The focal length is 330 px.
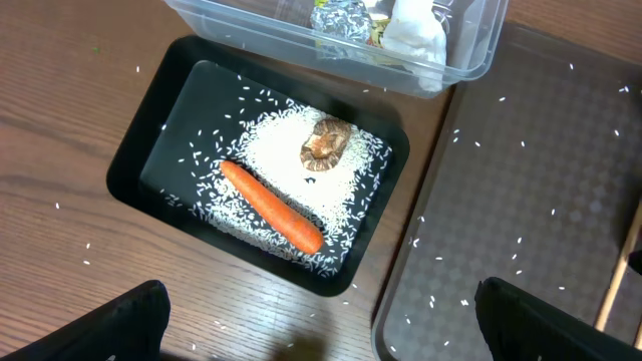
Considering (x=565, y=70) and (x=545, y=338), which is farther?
(x=565, y=70)

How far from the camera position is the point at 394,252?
0.361 meters

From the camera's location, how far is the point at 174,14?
37.7 centimetres

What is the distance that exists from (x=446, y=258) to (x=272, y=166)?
0.713 feet

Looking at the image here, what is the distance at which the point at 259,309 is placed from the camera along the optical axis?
1.172 ft

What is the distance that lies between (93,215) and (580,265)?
54.6 cm

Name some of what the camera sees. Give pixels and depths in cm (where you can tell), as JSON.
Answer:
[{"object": "clear tub", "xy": [471, 60]}, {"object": "black tray", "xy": [161, 150], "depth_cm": 36.6}, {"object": "carrot", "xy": [271, 205], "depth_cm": 34.2}, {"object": "wrapper", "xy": [341, 15]}, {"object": "napkin", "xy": [413, 29], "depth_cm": 34.5}]

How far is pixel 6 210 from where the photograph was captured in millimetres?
365

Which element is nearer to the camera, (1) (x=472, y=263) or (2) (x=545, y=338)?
(2) (x=545, y=338)

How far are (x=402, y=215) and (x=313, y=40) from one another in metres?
0.203

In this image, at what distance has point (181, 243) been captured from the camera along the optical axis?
0.361 meters

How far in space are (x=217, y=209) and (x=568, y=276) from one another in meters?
0.395

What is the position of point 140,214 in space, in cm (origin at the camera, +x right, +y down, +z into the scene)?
(-20.5, 3.7, 36.3)

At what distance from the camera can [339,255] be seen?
1.174 ft

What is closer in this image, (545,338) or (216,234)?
(545,338)

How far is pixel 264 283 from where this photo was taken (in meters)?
0.359

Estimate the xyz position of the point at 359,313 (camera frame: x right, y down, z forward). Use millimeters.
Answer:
(39, 145, 357)

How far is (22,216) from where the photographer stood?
365mm
